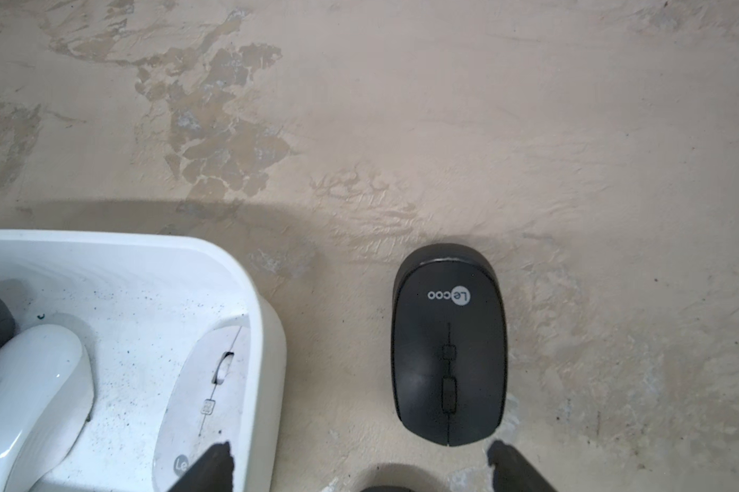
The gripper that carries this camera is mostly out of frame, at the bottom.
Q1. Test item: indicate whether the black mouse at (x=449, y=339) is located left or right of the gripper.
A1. From what I can see, right.

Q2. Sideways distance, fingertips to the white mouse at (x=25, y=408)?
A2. Close to 192 millimetres left.

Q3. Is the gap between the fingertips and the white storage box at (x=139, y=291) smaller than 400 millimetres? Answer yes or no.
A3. yes

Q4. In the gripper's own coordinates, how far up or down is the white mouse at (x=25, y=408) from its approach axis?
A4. The gripper's vertical error to the white mouse at (x=25, y=408), expressed in its own frame, is 71 millimetres down.

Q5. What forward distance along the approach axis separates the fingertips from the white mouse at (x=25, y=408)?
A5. 83 millimetres forward.

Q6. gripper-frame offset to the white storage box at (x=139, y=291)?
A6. Shift 153 millimetres left, 36 millimetres down and 147 millimetres forward.

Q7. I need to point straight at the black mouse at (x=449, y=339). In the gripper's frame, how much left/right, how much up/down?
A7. The in-plane displacement from the gripper axis to the black mouse at (x=449, y=339) amounts to 43 millimetres right and 24 millimetres down.

